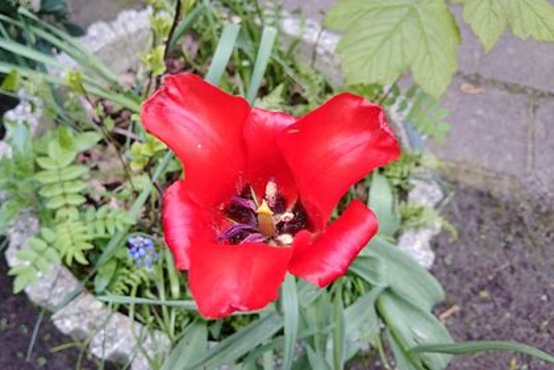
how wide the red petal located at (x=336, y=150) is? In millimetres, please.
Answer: Somewhere near 47 millimetres.
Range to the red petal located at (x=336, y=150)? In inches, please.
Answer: Roughly 25.5 inches from the viewpoint.
